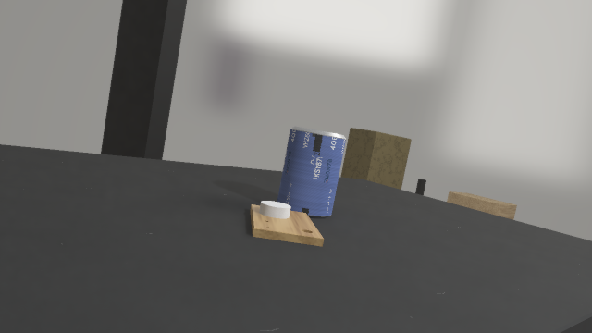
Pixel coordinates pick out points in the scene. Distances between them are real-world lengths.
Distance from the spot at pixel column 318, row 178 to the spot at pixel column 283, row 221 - 0.10 metres
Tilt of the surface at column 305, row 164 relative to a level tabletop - 90 deg
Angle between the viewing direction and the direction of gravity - 85 deg
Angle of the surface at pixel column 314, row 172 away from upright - 0 deg
